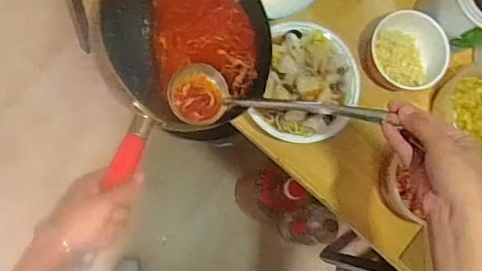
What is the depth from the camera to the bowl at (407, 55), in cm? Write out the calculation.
Edges: (363, 50), (451, 50)
Actual size across the view ≈ 13.0 cm
Size in the image = 451 - 363 = 88 px
Focal length ≈ 480 px
Distance = focal length * actual size / size in the image = 480 * 13.0 / 88 = 70.9 cm
